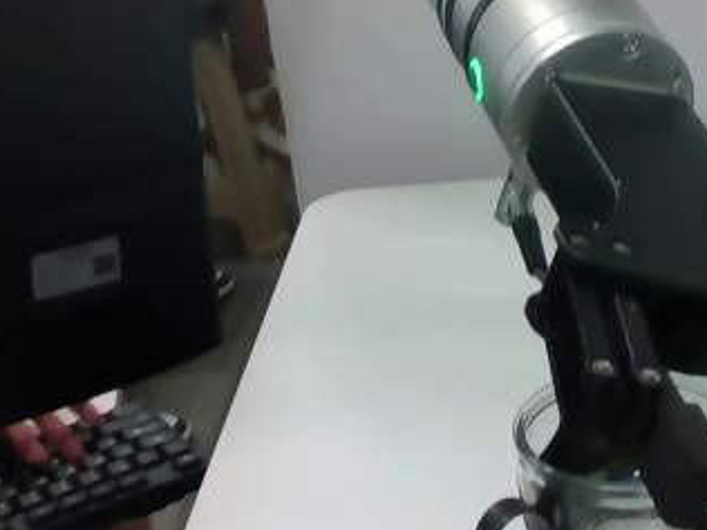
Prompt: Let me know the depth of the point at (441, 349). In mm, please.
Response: approximately 601 mm

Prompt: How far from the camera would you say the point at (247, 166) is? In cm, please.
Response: approximately 261.2 cm

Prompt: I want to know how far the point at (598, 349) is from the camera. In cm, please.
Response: approximately 31.9 cm

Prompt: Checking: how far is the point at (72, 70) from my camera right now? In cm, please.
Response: approximately 74.2 cm

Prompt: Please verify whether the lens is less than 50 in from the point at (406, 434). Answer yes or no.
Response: yes

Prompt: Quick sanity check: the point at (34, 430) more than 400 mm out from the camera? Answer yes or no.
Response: yes

